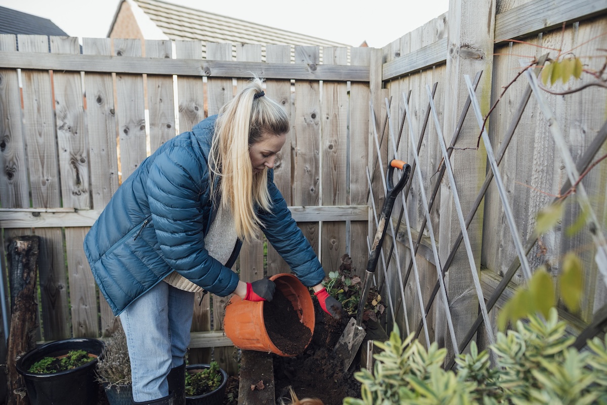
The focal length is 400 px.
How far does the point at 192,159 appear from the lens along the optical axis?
161cm

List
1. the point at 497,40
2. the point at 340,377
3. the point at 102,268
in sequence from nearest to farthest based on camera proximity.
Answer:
the point at 497,40
the point at 102,268
the point at 340,377

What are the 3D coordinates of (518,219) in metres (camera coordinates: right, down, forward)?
(0.74, 0.06, 1.39)

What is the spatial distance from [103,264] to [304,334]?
1.11 m

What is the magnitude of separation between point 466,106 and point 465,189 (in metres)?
0.31

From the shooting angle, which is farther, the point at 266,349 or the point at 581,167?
the point at 266,349

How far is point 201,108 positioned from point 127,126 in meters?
0.47

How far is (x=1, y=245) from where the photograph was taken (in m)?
2.51

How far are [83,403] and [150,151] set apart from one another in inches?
61.4

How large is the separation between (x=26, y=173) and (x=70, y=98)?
1.73ft

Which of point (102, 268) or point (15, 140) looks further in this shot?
point (15, 140)

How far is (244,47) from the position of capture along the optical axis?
101 inches

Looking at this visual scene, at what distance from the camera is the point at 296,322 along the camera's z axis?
2340 millimetres

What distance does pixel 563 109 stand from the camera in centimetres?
116

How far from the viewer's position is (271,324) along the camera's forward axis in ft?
7.44

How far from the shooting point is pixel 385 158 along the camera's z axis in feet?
8.73

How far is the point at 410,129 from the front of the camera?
198 centimetres

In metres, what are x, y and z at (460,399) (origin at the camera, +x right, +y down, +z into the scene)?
(0.25, 0.32, 0.65)

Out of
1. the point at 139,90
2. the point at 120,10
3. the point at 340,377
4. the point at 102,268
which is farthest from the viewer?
the point at 120,10

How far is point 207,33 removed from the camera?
686 centimetres

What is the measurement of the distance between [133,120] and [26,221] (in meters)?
0.91

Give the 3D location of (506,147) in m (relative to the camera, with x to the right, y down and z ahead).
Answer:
(0.66, -0.18, 1.30)

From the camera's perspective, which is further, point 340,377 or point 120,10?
point 120,10
